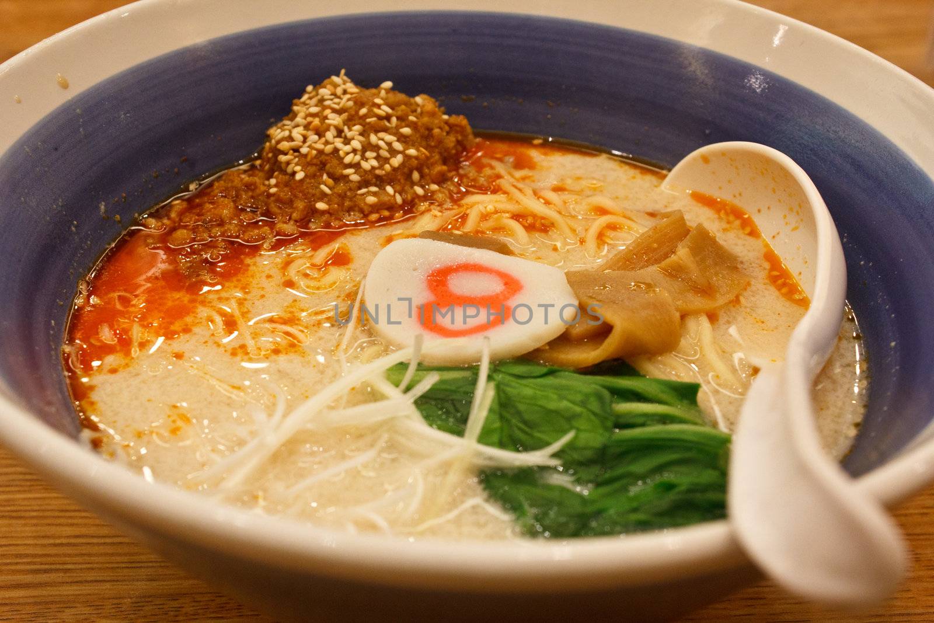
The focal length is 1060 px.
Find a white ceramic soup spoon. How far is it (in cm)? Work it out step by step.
Position in the image: (778, 400)
Opposite edges: (756, 146), (826, 602)
Span in pixels = sqrt((826 - 756)**2 + (602 - 146)**2) = 461 px
Actual span ~ 11.5 cm
Distance from the camera = focal length * actual span / span in pixels = 1060 * 11.5 / 461 = 26.4 cm
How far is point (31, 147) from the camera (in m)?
0.370
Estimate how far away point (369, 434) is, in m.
0.339
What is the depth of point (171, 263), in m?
0.415
